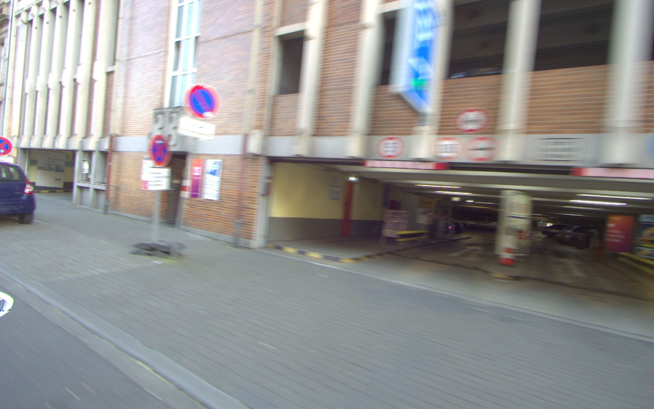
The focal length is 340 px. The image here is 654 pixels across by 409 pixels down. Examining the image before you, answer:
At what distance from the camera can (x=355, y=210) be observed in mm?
12787

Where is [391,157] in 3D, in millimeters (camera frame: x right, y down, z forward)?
(1161, -1001, 6237)

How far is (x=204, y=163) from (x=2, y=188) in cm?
447

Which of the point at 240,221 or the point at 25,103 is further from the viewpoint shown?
the point at 25,103

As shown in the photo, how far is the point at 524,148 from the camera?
5.16 meters

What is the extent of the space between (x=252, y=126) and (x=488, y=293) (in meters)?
6.12

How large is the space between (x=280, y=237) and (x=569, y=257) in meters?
13.4

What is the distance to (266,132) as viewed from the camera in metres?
7.94

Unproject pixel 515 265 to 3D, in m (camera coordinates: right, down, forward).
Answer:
(5.10, 1.36, 9.13)

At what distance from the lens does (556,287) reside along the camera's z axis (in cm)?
727

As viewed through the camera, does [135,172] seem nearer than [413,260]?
No

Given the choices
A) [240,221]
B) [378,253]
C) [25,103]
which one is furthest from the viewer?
[25,103]

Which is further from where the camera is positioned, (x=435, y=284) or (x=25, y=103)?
(x=25, y=103)

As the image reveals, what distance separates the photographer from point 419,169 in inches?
232

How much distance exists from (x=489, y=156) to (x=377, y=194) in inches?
350

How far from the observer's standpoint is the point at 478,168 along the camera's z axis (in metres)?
5.79

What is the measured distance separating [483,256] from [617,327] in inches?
273

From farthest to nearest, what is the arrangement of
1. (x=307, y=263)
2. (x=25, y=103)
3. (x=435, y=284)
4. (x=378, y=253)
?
1. (x=25, y=103)
2. (x=378, y=253)
3. (x=307, y=263)
4. (x=435, y=284)

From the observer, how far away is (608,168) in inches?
181

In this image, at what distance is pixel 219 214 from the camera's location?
28.0 ft

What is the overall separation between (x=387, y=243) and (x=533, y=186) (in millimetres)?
4859

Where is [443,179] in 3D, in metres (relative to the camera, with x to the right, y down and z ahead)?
(3.29, -0.94, 9.60)

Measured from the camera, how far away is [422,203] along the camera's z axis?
17.3 metres
